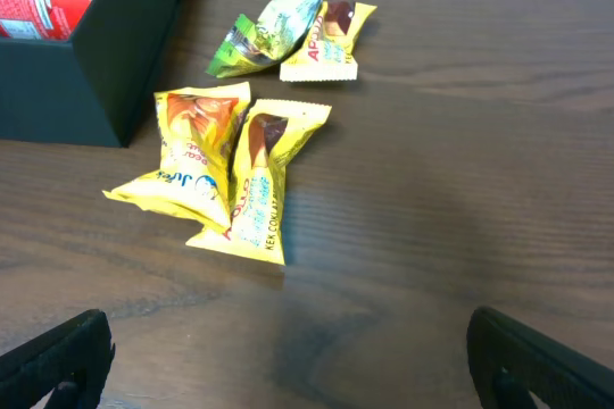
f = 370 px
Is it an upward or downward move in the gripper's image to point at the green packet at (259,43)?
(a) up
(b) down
(a) up
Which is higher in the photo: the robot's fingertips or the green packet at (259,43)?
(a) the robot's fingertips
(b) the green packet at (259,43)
(b) the green packet at (259,43)
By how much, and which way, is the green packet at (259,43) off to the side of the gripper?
1.8 centimetres to the left.
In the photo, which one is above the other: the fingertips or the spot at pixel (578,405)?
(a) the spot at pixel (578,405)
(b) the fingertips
(b) the fingertips
